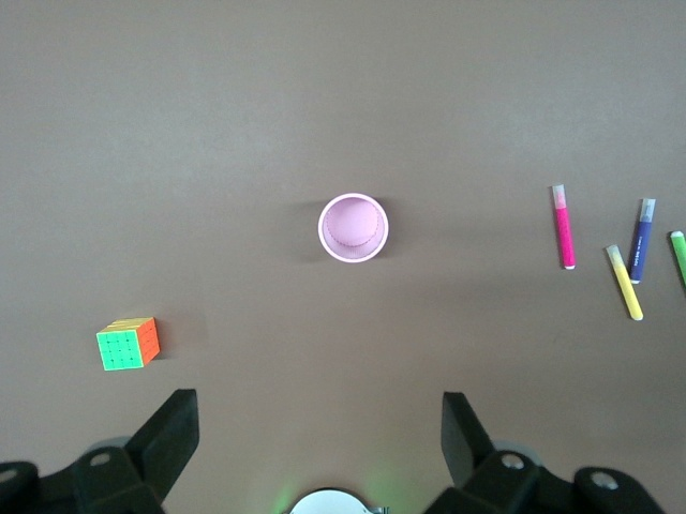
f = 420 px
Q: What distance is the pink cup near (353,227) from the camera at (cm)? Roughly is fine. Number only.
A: 63
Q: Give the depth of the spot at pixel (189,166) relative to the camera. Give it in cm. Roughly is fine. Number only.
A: 62
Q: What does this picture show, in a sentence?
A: It shows a robot gripper's view of a plain surface holding a pink cup, a puzzle cube and several coloured markers.
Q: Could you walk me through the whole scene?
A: A plain grey-brown surface is seen from above, with a round pink cup near the middle and a colourful puzzle cube on the left. On the right are four markers in pink, blue, yellow and green, the green one cut off by the edge of the photo. Two black gripper fingers reach in from the bottom, with a white rounded object between them at the edge.
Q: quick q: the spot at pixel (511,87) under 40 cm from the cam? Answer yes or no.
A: no
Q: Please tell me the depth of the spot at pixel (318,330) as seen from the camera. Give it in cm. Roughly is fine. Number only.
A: 67
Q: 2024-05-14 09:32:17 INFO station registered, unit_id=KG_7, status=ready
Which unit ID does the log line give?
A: The log line gives the unit ID as KG_7.
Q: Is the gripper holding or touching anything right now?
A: No, nothing at all.
